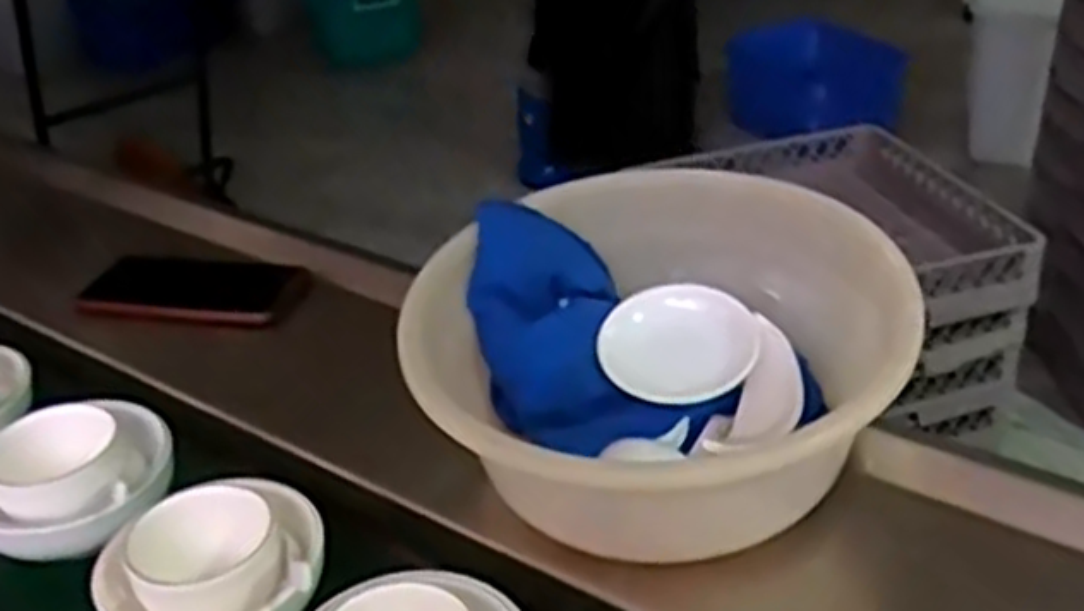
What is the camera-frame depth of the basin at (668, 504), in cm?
62.1
